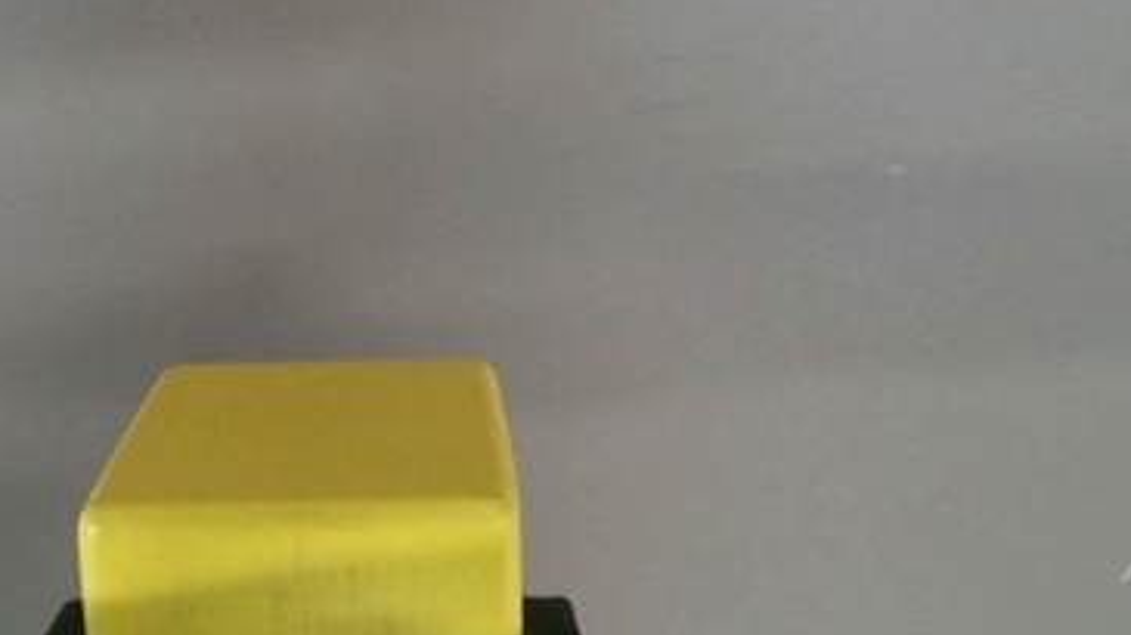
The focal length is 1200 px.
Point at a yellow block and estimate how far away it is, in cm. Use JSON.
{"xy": [302, 525], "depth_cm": 13.2}
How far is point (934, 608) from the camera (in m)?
0.316
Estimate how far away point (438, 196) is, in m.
0.288
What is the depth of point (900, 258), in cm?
28.6
